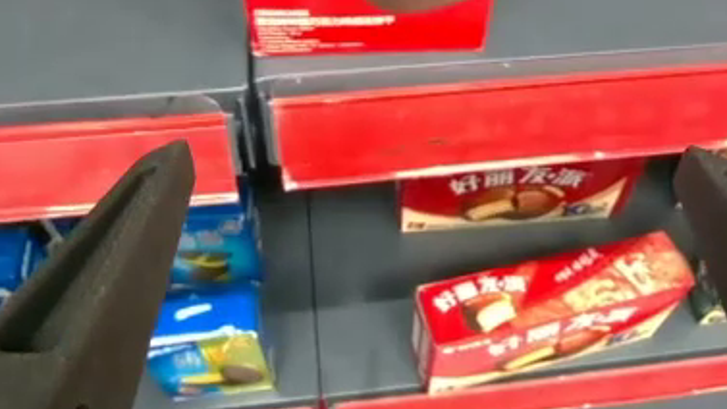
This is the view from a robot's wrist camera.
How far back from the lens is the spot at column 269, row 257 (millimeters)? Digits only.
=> 674
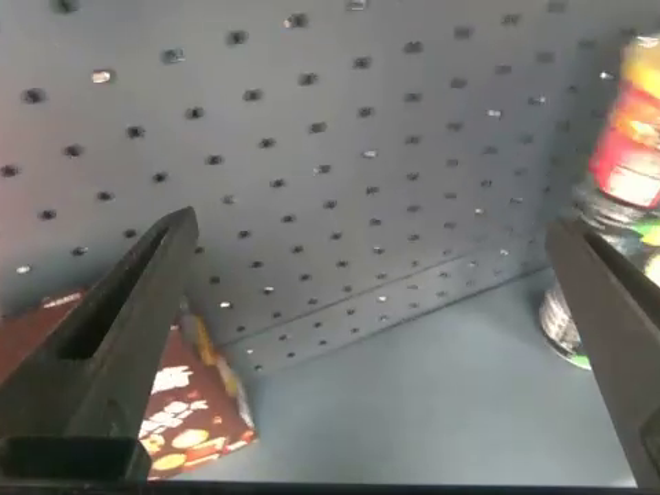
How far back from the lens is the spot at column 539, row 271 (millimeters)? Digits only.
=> 375
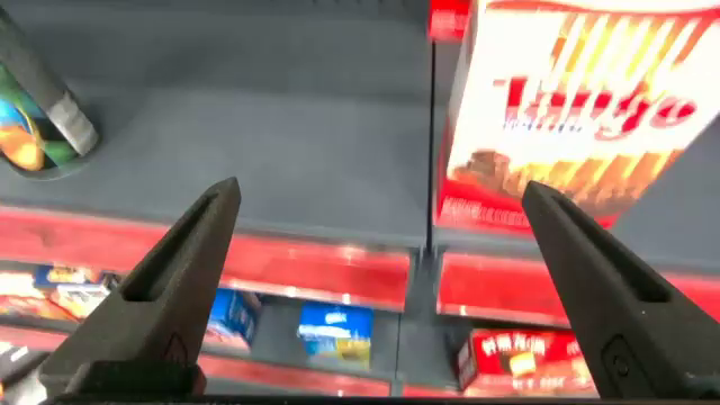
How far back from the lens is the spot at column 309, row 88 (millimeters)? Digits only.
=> 327
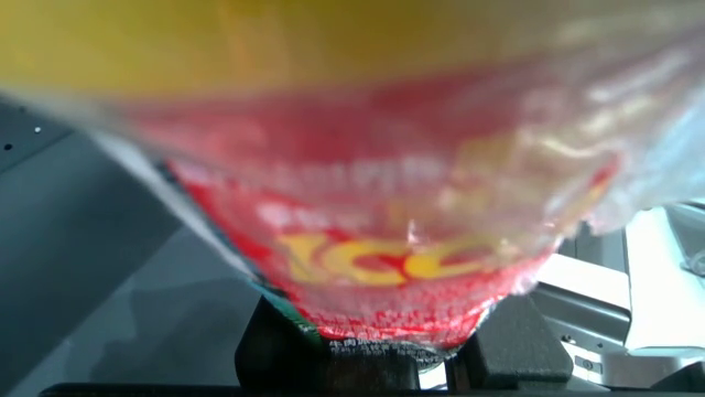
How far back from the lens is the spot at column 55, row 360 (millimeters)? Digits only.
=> 185
